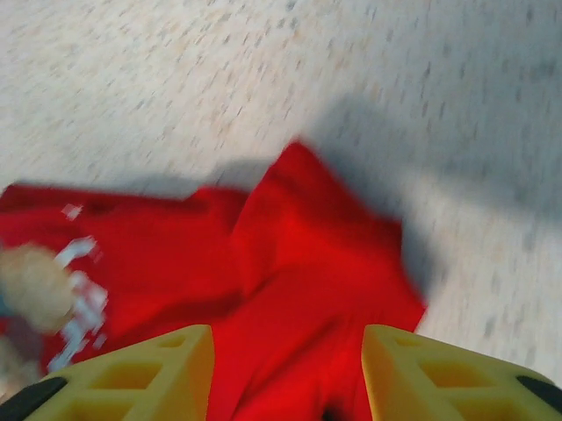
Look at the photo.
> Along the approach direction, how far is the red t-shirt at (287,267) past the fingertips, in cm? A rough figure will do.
6 centimeters.
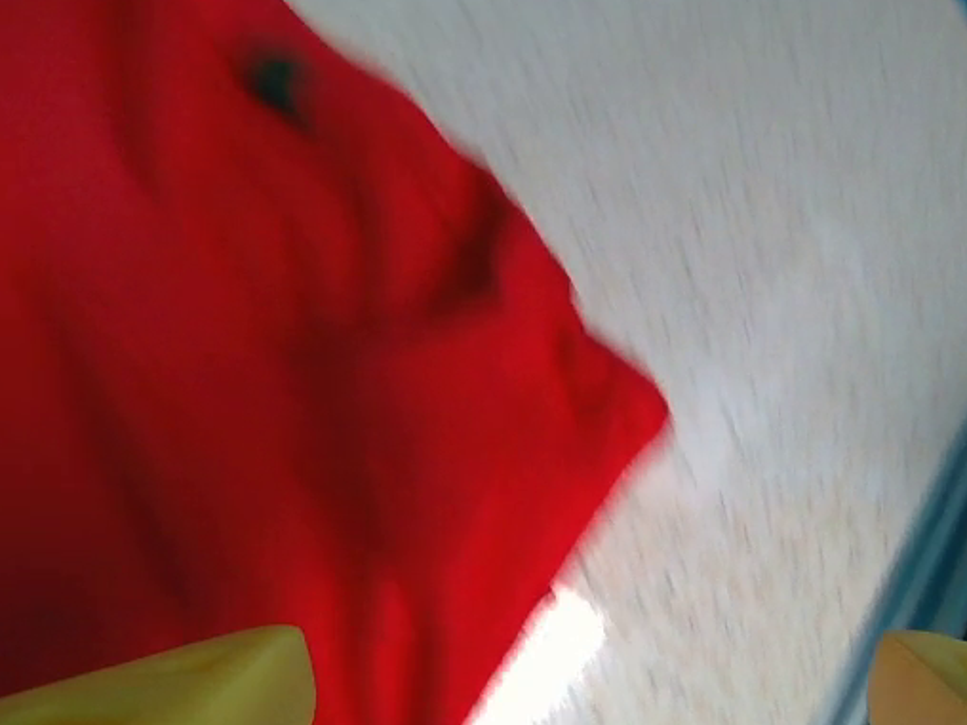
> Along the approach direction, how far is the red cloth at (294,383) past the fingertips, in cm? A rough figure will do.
9 centimeters.
